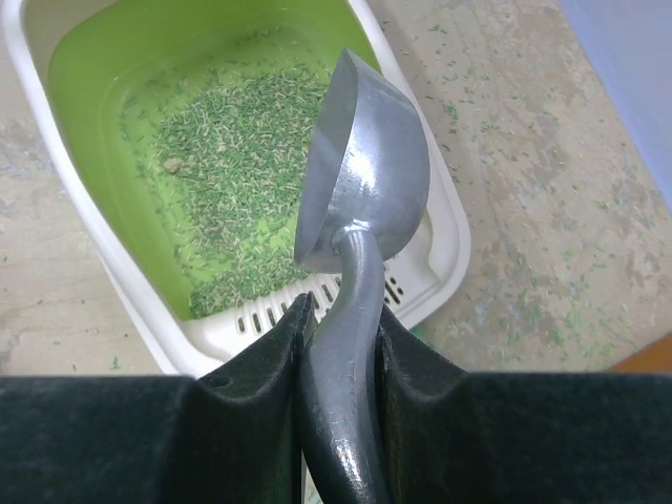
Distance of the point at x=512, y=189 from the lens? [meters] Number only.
0.439
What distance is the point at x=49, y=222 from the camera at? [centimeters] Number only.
40.6
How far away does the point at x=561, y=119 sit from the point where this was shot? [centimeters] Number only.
44.7
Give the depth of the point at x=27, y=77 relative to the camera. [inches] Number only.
10.7
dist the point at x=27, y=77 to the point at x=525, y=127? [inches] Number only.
17.5
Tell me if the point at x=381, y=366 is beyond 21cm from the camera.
nope
